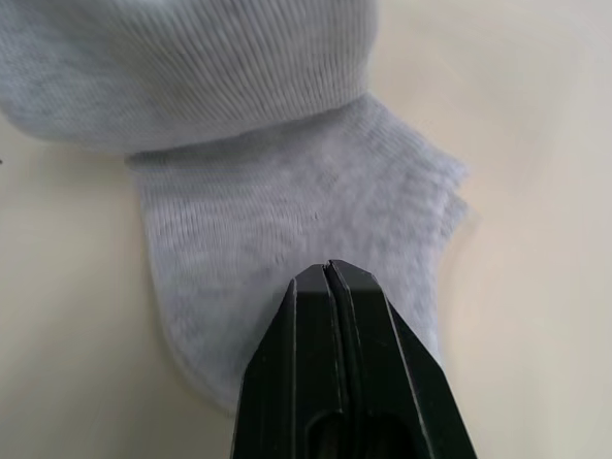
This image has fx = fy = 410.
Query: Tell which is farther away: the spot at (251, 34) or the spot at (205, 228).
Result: The spot at (205, 228).
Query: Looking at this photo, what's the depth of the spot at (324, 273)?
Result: Around 0.086m.
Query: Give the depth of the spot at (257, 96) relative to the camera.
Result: That's 0.086m.
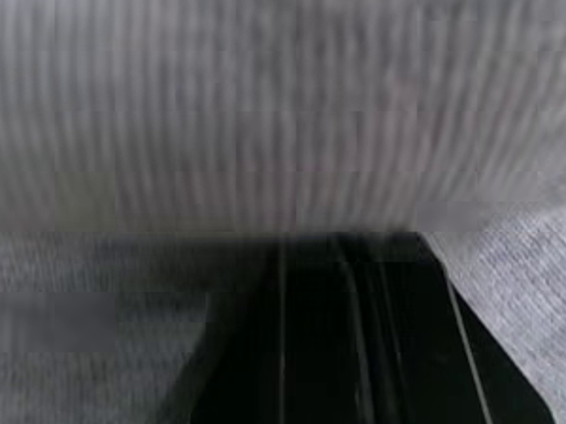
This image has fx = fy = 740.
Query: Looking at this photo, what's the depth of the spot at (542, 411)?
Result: Around 0.060m.
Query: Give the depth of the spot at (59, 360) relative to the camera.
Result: That's 0.081m.
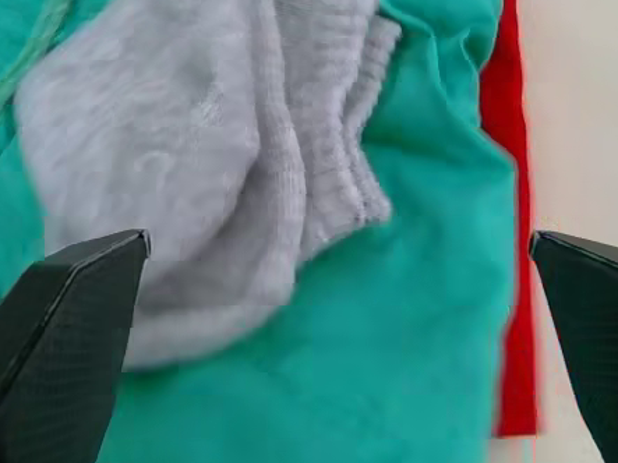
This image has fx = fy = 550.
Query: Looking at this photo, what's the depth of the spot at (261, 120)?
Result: Around 0.141m.
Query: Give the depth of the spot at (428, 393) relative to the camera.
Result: That's 0.138m.
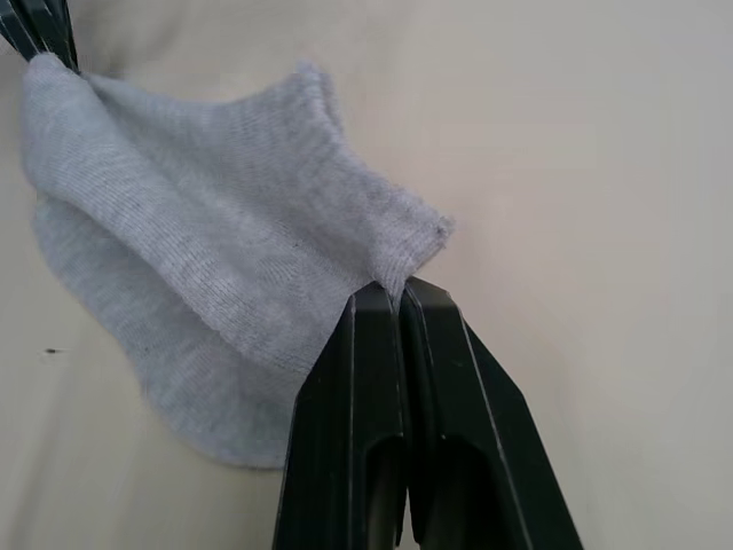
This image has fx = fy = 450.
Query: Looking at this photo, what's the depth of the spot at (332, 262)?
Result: Around 0.103m.
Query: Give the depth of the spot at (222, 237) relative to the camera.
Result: That's 0.113m.
